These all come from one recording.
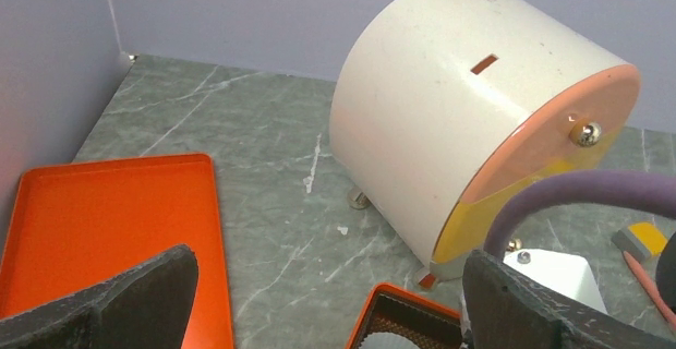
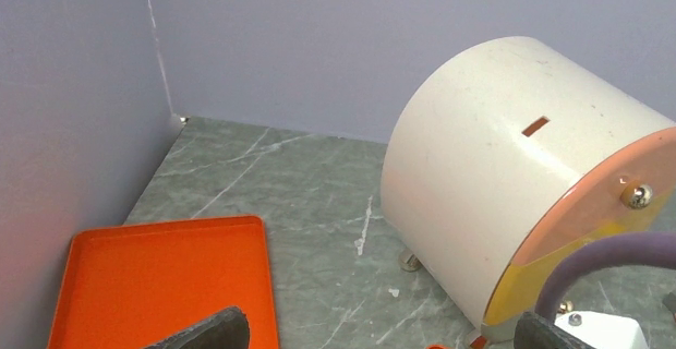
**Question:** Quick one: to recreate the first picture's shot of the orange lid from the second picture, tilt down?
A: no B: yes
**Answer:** B

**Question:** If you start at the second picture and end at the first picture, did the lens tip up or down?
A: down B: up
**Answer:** A

